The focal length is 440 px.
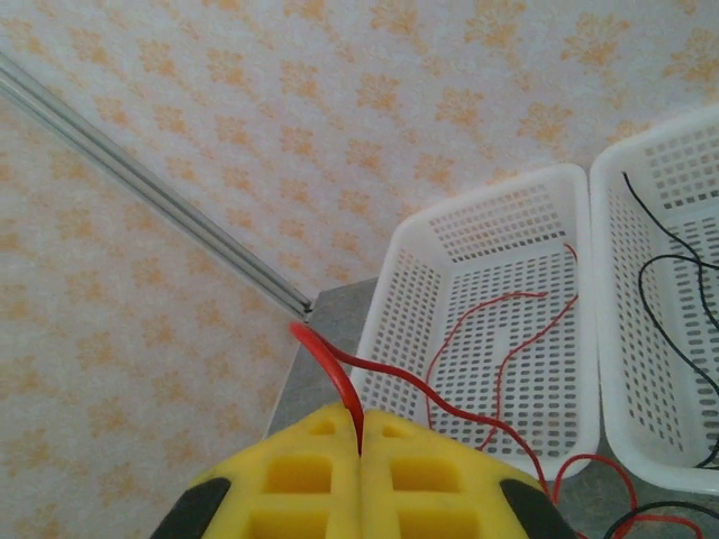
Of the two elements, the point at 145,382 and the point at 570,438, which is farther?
the point at 145,382

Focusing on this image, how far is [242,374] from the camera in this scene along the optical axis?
79.6 centimetres

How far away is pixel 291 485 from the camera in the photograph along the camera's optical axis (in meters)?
0.07

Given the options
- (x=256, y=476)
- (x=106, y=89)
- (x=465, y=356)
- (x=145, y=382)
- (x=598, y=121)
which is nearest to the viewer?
(x=256, y=476)

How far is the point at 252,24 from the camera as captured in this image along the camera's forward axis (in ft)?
1.56

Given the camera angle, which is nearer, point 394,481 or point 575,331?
point 394,481

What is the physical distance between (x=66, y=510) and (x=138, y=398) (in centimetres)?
15.6

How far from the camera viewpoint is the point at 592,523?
0.37m

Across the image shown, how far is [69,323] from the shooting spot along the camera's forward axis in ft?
2.00

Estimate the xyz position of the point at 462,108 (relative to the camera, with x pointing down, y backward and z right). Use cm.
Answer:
(-17.7, -49.2, 11.0)

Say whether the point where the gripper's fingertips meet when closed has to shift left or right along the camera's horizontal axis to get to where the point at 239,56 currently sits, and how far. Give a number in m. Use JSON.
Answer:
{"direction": "left", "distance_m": 0.146}

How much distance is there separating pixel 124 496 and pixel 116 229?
0.39 meters

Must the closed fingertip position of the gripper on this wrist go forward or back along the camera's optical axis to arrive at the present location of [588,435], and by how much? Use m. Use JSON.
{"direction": "forward", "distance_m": 0.222}

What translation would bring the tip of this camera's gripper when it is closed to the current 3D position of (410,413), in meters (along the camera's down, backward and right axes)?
(0.144, -0.438, 0.056)

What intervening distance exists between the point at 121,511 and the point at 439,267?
0.57m

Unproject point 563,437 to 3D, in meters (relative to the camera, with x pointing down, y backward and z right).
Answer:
(0.165, -0.419, 0.191)

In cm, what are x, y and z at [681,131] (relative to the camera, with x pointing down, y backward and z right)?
(-13.3, -43.2, 31.5)

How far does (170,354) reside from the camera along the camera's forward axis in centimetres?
70.7

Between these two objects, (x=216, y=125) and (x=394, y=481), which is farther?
(x=216, y=125)

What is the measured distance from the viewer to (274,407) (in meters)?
0.78

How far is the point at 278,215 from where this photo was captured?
2.383 feet

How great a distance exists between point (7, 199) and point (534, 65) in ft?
2.22

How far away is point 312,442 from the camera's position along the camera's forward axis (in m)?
0.07

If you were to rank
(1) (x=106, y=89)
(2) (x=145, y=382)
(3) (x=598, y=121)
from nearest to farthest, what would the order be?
(3) (x=598, y=121) → (1) (x=106, y=89) → (2) (x=145, y=382)

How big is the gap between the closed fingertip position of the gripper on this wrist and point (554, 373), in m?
0.43

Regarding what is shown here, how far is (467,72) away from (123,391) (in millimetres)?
633

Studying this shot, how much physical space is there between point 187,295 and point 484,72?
1.900 ft
